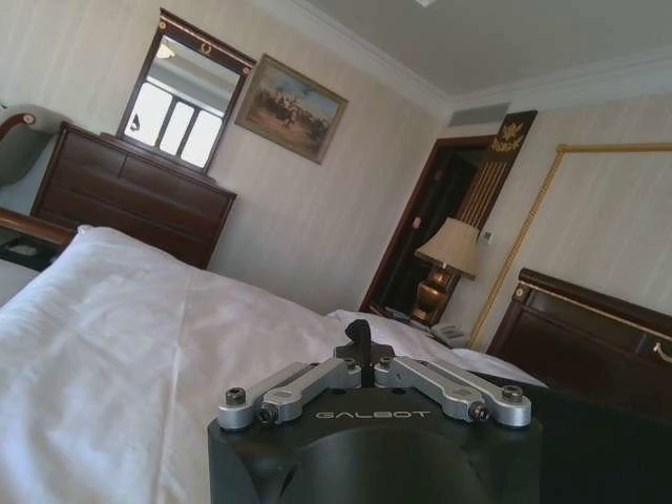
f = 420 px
Input: How much distance separates the camera from pixel (603, 156)? Reply in plain English.
Output: 2.29 m, roughly.
Input: For this image, is the camera closer to pixel (34, 74) or not, when compared with pixel (559, 309)? (Y/N)
Output: N
Input: From the camera's point of view, which is nearer: pixel (214, 209) or pixel (605, 118)? Reply in plain English.
Output: Pixel (605, 118) is nearer.
Input: What is the distance between the camera and pixel (398, 191)? Reply in plain English.
Output: 3.97 m or so.
Input: Estimate depth: pixel (56, 370). Reply in plain English.
Output: Its depth is about 0.62 m.
Input: Judging from the image, how far is pixel (605, 118) from pixel (559, 309)? Reply in plain English.
Output: About 1.17 m, straight-line.
